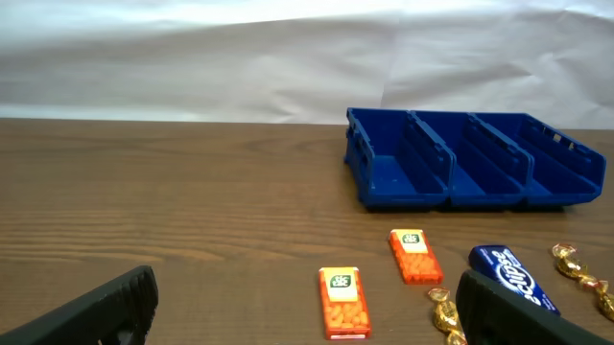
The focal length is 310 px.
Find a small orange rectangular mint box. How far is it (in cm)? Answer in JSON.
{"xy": [414, 255], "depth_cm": 31.9}
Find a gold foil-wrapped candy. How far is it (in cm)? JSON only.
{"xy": [570, 266], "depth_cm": 31.4}
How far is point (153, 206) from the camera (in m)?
0.387
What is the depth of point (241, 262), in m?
0.320
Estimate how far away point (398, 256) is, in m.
0.323
